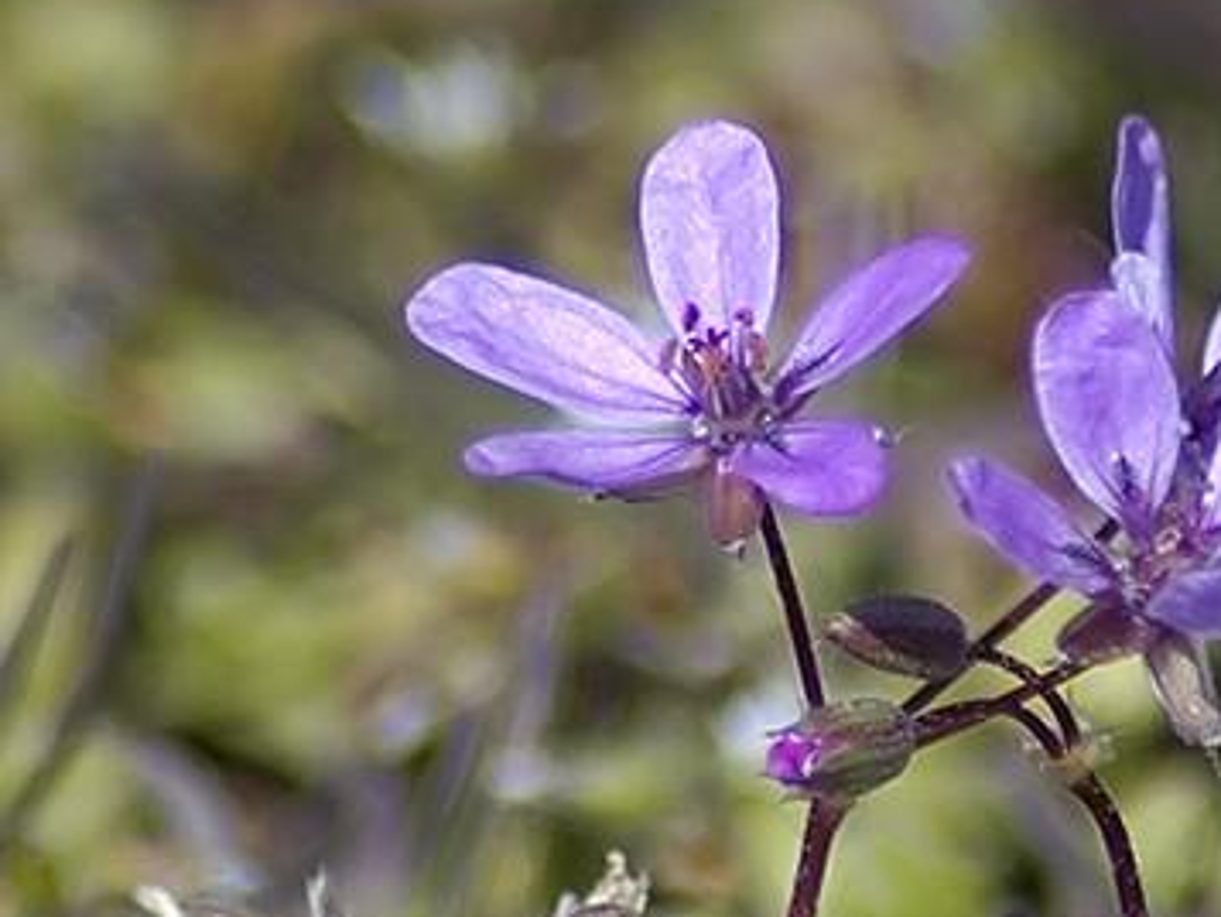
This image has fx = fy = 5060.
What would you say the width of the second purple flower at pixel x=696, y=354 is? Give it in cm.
1.4 cm
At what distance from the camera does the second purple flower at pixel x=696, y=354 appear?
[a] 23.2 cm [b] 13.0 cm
[b]
